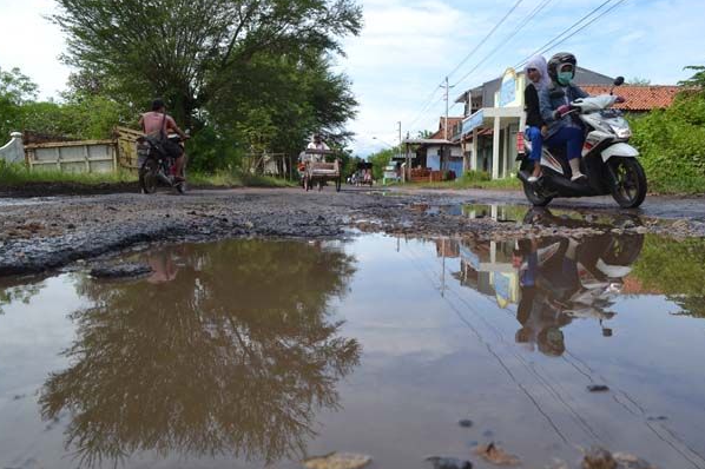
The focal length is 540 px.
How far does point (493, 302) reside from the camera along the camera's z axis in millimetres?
2156

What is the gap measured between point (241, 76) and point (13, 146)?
7.78 metres

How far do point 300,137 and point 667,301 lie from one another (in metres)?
35.4

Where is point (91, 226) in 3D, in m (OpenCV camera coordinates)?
(-1.93, -0.06, 3.99)

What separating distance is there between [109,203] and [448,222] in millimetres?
4341

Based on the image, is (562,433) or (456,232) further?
(456,232)

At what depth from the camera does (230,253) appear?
3.29m

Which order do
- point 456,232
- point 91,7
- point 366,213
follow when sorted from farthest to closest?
point 91,7, point 366,213, point 456,232

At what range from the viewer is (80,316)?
76.7 inches

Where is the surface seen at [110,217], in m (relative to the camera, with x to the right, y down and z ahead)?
(-2.15, -0.15, 4.80)

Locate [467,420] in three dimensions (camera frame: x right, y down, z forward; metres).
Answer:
(0.24, 0.39, 1.13)

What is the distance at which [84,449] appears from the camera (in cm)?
106

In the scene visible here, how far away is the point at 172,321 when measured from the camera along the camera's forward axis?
6.22ft

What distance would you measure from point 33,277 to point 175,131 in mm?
8251

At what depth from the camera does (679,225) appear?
465cm

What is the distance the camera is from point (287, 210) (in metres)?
6.26

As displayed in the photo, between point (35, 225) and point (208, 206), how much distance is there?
106 inches

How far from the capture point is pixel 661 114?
45.4ft

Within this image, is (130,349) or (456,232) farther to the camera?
(456,232)

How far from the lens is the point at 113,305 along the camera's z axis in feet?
6.82

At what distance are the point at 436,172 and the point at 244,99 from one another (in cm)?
1525

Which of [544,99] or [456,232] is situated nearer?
[456,232]

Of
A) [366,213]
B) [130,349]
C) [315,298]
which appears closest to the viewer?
[130,349]
